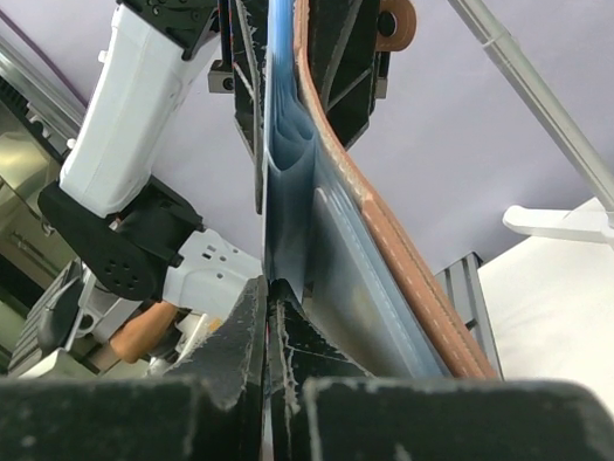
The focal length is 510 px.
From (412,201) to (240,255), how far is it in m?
0.35

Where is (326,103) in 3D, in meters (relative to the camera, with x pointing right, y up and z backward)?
(0.007, 0.045, -0.180)

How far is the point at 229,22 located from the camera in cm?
21.8

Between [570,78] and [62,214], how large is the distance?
1.900 ft

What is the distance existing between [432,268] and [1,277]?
5.39 metres

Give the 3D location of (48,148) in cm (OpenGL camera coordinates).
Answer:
(-31.4, 10.0, -59.2)

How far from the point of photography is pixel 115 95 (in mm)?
342

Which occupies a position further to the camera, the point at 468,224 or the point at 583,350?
the point at 468,224

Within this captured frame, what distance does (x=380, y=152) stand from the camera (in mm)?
701

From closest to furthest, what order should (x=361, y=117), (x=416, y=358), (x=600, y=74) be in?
(x=416, y=358) → (x=361, y=117) → (x=600, y=74)

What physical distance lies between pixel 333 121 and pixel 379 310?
0.13m

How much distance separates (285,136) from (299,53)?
0.062ft

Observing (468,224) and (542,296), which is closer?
(542,296)

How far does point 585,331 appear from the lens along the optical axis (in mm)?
498

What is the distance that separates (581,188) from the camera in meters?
0.67

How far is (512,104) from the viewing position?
64.1cm

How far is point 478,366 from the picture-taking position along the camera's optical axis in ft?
0.28

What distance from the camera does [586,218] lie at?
58.2 centimetres

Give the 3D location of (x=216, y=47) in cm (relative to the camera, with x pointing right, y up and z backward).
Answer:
(-6.0, 12.2, -33.3)

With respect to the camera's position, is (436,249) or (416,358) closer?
(416,358)

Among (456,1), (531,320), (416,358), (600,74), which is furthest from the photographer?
(600,74)

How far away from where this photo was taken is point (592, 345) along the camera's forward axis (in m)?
0.48

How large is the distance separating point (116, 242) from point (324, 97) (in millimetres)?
288
